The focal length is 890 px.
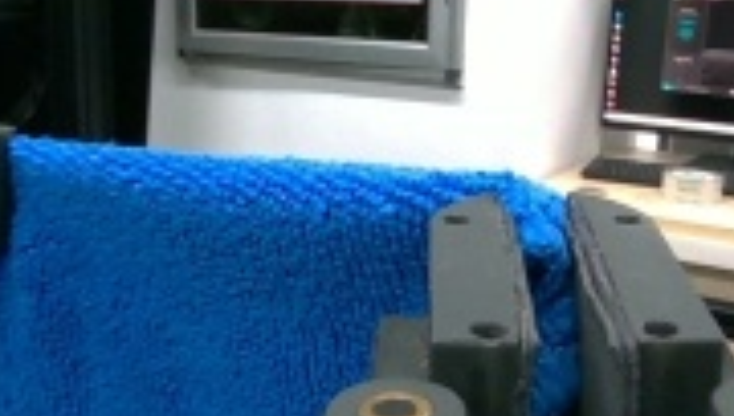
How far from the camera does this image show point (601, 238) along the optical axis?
0.101 m

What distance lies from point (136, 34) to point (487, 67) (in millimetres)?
614

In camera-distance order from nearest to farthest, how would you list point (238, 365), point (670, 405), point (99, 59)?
point (670, 405), point (238, 365), point (99, 59)

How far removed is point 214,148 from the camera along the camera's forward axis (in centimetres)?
184.7

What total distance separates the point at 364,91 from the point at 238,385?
4.835 feet

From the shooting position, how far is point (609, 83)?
5.975 feet

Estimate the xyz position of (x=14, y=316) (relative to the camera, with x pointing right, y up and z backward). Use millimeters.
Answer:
(-69, -21, -182)

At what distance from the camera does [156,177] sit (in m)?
0.175

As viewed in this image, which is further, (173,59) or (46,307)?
(173,59)

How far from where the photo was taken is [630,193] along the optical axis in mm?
1529

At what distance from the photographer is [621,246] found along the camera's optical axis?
9.7 centimetres

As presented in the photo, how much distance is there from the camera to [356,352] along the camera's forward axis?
0.462ft

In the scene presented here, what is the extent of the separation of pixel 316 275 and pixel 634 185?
4.999 feet

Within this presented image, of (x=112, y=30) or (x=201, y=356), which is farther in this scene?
(x=112, y=30)

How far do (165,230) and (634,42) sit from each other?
1.743m

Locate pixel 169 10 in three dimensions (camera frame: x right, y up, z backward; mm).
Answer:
(-389, 396, -1819)

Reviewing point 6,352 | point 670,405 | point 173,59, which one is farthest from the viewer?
point 173,59

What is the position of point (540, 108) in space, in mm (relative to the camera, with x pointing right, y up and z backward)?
(314, 179, -1569)

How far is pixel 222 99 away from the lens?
1815 millimetres

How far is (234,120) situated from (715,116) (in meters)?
0.960

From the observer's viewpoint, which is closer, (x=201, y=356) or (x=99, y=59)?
(x=201, y=356)

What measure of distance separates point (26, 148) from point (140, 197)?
3.2 cm

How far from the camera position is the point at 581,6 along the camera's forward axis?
1708 mm
